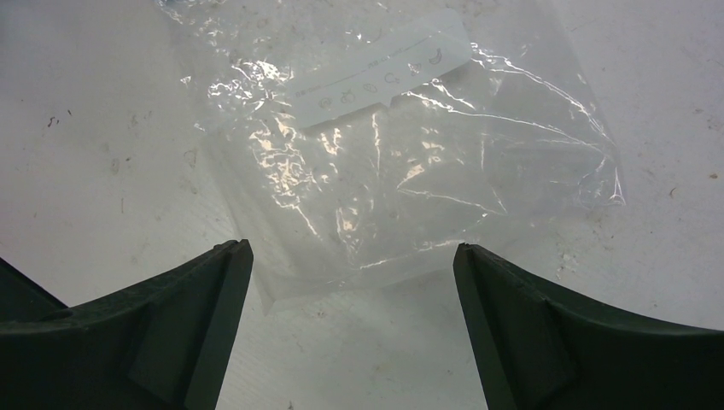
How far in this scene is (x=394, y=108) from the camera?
264 millimetres

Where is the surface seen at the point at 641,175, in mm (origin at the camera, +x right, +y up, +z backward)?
(195, 20, -252)

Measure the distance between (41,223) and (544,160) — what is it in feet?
1.231

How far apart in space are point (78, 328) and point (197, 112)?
0.792 ft

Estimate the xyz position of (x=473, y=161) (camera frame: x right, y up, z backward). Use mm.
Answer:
(80, 30, -260)

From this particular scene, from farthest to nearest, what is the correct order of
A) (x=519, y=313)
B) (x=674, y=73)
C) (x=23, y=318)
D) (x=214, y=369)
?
(x=23, y=318), (x=674, y=73), (x=214, y=369), (x=519, y=313)

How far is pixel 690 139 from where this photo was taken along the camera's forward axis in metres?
0.251

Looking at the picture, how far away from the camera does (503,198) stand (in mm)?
258

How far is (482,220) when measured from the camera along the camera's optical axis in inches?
10.19

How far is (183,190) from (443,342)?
0.217m

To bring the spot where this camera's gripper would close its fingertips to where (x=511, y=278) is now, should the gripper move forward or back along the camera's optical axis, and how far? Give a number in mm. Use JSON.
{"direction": "back", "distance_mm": 49}

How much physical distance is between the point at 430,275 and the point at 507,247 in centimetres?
5.7

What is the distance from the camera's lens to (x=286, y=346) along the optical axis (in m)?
0.266

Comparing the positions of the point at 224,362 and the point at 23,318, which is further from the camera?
the point at 23,318

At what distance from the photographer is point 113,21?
27.9 centimetres

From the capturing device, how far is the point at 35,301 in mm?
278

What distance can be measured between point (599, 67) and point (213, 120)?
279 millimetres

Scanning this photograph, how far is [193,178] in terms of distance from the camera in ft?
0.895

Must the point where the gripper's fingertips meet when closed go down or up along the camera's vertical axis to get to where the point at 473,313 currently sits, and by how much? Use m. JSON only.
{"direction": "down", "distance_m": 0.020}

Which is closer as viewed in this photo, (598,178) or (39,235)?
(598,178)

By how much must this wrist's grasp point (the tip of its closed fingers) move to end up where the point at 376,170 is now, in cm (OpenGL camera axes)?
(1.6, 4.2, -11.5)

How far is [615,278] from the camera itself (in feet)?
0.826

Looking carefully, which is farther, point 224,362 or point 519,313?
point 224,362

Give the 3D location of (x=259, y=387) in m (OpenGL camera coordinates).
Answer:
(-0.072, -0.132, -0.266)

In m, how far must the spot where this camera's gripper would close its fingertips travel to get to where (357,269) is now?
0.118

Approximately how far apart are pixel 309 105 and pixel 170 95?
10.6 centimetres

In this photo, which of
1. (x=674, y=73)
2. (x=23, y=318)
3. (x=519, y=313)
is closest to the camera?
(x=519, y=313)
